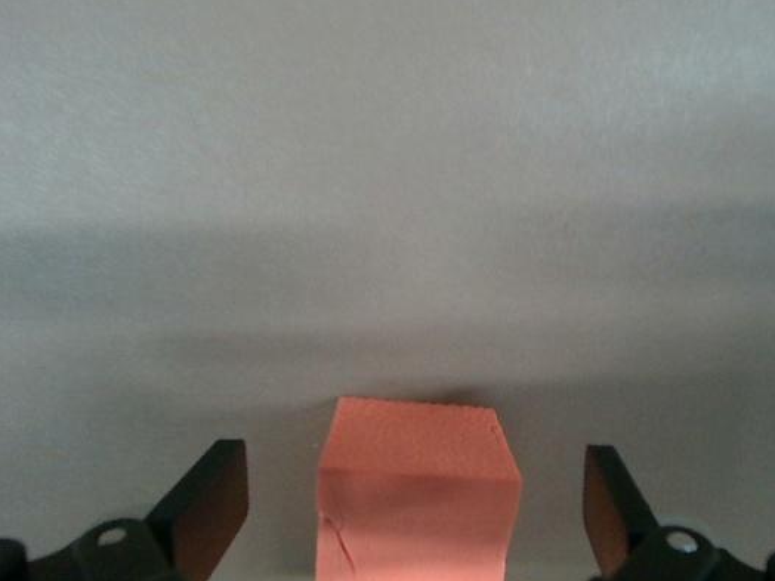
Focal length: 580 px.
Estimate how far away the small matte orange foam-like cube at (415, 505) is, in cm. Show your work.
Physical span ≈ 5.5 cm
Opposite edges: (317, 502), (518, 509)
Span in pixels = √((518 − 317)² + (509 − 502)²) = 201 px
Distance from the camera = focal length × physical span / span in pixels = 580 × 5.5 / 201 = 15.9 cm
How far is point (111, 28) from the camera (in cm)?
18.9
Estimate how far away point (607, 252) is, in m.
0.210
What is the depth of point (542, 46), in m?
0.200
